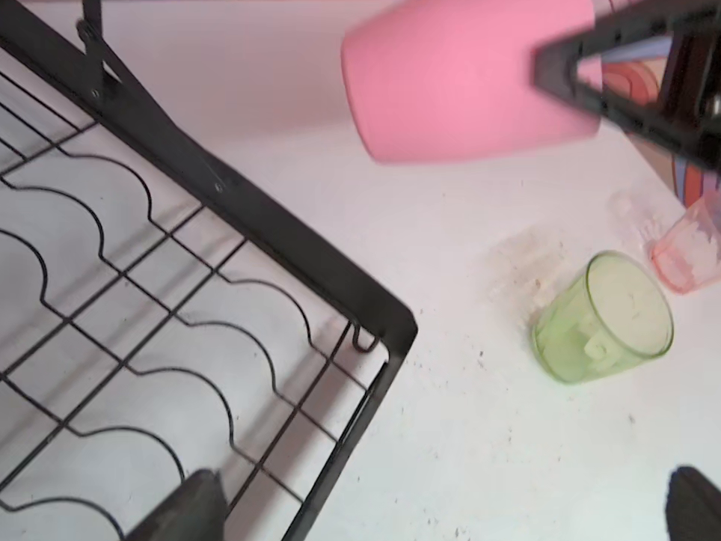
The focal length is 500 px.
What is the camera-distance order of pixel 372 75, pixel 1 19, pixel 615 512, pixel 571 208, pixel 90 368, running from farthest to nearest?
pixel 571 208 → pixel 615 512 → pixel 1 19 → pixel 90 368 → pixel 372 75

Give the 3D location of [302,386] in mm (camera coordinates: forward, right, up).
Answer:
(332, -33, -66)

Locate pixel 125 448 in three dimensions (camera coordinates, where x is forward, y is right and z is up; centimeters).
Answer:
(28.8, -11.5, -8.2)

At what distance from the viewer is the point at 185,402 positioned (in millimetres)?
305

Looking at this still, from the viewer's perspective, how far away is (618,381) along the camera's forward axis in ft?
1.442

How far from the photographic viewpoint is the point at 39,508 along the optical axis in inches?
10.55

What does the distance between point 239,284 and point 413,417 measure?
14.7cm

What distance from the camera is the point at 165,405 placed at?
0.301 m

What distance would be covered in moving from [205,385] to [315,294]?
0.089 m

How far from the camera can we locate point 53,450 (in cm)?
27.8

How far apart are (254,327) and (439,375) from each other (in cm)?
14.3

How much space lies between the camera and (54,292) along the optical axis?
307 millimetres

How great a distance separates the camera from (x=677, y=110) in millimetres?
181

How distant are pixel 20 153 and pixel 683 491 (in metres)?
0.372

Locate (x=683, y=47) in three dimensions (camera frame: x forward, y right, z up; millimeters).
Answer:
(175, 129, 83)

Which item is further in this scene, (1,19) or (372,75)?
(1,19)

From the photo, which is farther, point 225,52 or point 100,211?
point 225,52

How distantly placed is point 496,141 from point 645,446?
0.344m

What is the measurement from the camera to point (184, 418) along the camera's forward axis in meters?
0.302

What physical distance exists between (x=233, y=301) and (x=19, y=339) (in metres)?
0.104

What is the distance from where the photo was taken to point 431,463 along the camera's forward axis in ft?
1.166

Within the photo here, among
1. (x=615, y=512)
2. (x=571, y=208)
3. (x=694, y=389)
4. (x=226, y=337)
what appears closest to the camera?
(x=226, y=337)

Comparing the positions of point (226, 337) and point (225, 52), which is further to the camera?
point (225, 52)
